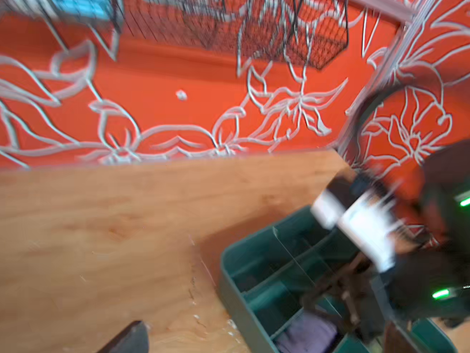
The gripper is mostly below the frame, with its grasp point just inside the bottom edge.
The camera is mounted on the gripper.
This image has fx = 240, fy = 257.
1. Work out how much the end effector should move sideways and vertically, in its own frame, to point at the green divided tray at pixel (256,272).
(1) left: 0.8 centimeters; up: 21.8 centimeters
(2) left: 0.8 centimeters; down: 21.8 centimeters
2
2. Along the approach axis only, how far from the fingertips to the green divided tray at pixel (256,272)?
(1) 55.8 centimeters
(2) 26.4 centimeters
2
